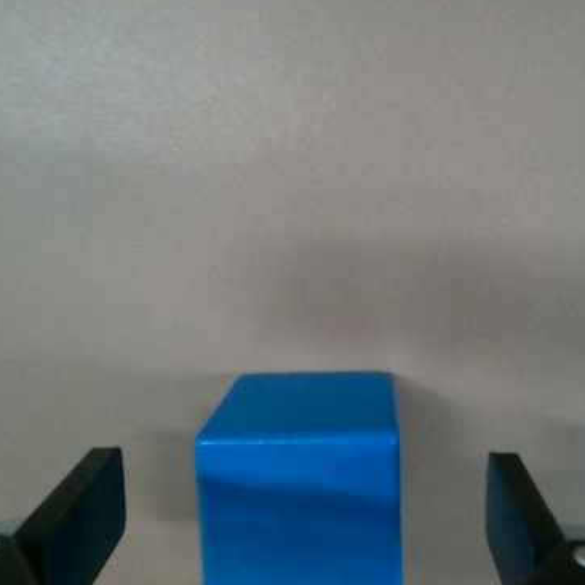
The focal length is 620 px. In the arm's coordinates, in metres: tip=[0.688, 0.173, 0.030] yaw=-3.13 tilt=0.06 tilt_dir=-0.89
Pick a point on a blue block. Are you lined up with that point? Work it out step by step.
Blue block: pixel (296, 451)
Going straight down, the gripper lands at: (311, 467)
Offset right in the image: about -0.002 m
Offset up in the image: about 0.011 m
Image right, in the arm's axes = (cos(yaw), sin(yaw)) = (cos(-3.13), sin(-3.13)) = (-1.000, -0.012)
Image up, in the arm's axes = (-sin(yaw), cos(yaw)) = (0.012, -1.000)
Move = offset right * image right + offset up * image up = -0.002 * (-1.000, -0.012) + 0.011 * (0.012, -1.000) = (0.002, -0.011) m
Goal = tip + move = (0.688, 0.173) + (0.002, -0.011) = (0.690, 0.162) m
Length of the move = sqrt(0.002^2 + (-0.011)^2) = 0.011 m
Lined up (within 0.02 m)? 0.011 < 0.02, so yes
